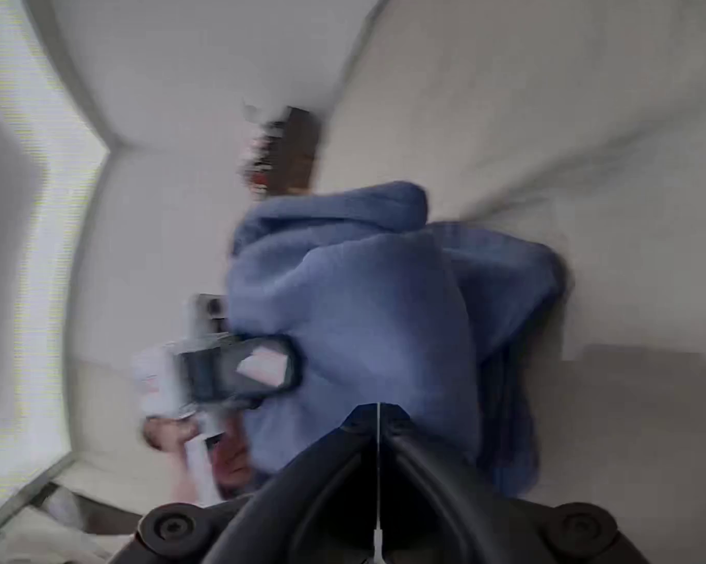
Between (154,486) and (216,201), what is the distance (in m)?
2.359

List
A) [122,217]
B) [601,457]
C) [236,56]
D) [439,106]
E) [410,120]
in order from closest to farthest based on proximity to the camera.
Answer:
[601,457] < [439,106] < [410,120] < [236,56] < [122,217]

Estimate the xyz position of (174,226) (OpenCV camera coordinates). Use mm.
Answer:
(-1516, -465, 2171)

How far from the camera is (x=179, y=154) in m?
2.224

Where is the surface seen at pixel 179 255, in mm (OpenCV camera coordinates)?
(-1447, -225, 2172)

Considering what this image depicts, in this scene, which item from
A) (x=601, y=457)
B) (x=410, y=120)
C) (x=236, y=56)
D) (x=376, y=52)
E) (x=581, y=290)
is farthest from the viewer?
(x=236, y=56)

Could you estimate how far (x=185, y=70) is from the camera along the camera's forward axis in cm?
128.0

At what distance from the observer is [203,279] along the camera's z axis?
2.229 meters

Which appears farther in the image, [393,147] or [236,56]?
[236,56]

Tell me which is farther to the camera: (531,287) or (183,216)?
(183,216)

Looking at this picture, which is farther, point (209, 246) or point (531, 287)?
point (209, 246)

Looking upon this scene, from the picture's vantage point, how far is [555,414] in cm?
11.4

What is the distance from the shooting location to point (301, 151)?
1644mm

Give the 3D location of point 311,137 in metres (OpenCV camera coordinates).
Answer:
(-0.274, -0.919, 1.716)

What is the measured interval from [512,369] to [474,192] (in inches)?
5.44

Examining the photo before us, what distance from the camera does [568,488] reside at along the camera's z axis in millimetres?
91

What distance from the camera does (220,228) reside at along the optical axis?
2302 millimetres

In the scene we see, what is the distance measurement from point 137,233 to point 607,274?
2.788 meters

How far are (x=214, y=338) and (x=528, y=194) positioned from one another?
0.876ft

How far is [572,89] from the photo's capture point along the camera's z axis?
0.120 meters

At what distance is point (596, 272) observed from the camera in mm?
107

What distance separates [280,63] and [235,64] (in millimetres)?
276

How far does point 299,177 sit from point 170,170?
57.85 inches
